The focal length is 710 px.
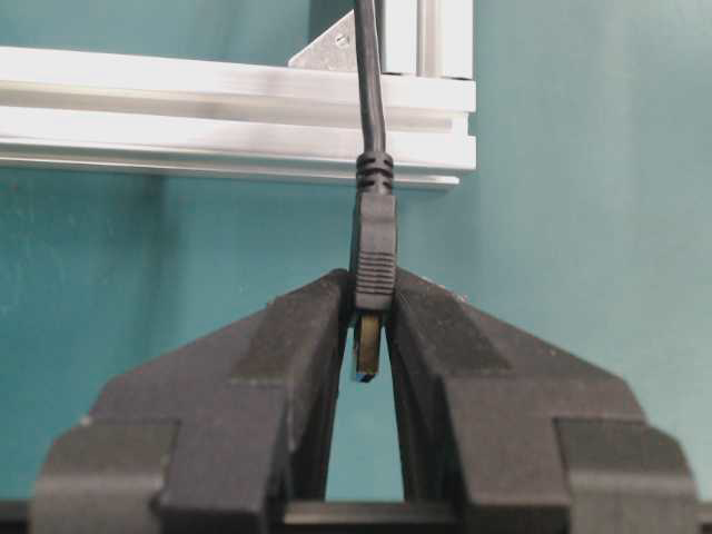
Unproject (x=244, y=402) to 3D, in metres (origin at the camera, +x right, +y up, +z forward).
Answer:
(-0.011, -0.015, 0.076)

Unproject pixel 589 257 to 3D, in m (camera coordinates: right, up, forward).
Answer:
(0.088, 0.002, 0.252)

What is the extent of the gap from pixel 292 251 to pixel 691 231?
0.147m

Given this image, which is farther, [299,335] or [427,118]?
[427,118]

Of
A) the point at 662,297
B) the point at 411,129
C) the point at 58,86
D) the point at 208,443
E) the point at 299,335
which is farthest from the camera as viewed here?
the point at 662,297

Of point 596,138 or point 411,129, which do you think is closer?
point 411,129

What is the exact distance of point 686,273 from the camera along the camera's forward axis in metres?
0.257

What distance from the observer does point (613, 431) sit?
7.2 centimetres

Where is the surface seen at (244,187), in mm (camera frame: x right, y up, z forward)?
(-33, 25, 236)

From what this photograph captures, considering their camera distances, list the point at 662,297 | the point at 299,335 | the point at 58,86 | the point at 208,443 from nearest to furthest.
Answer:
the point at 208,443, the point at 299,335, the point at 58,86, the point at 662,297

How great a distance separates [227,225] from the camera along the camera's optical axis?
0.233 metres

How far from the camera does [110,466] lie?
0.067 m

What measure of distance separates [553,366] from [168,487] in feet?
0.151

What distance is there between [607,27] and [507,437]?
0.771ft

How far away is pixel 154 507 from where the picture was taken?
0.209ft

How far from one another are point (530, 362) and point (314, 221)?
15.7cm

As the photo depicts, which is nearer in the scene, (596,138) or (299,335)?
(299,335)

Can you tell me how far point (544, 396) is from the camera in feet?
0.251

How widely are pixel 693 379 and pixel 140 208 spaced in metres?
0.202

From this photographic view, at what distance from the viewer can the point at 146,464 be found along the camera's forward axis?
0.067 m

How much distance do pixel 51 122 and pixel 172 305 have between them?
6.6cm

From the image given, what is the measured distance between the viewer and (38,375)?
8.62 inches

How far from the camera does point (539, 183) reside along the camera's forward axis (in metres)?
0.252
